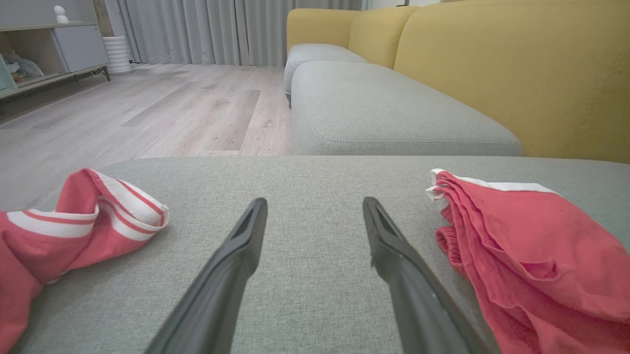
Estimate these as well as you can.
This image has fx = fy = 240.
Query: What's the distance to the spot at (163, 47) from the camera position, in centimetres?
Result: Around 302.7 centimetres.
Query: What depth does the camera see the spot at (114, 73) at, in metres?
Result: Around 2.446 metres.
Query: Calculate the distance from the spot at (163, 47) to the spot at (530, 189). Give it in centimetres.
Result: Around 398.9 centimetres.
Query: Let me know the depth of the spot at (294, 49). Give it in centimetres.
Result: Around 207.1 centimetres.
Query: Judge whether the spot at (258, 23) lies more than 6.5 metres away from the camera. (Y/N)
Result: N.
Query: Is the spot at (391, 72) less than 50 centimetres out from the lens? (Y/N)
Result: N.
